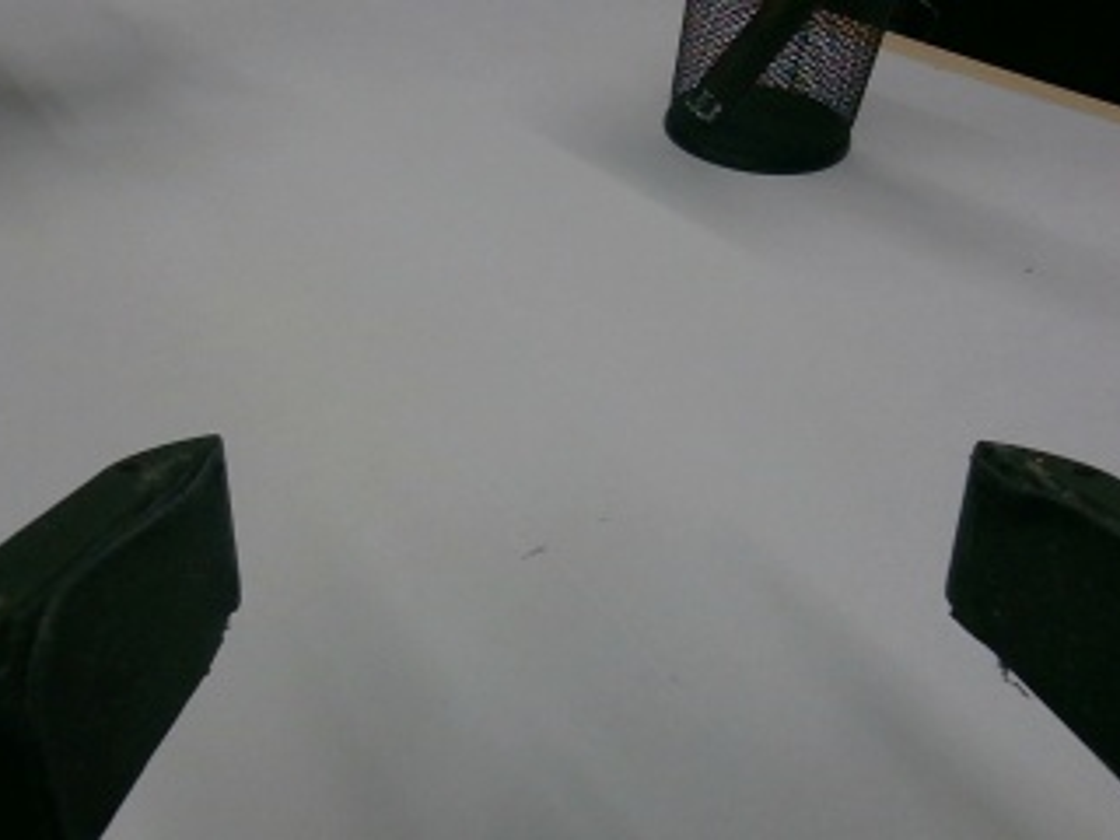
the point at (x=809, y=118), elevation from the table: 2cm
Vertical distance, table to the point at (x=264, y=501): 0cm
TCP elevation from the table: 6cm
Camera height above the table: 15cm
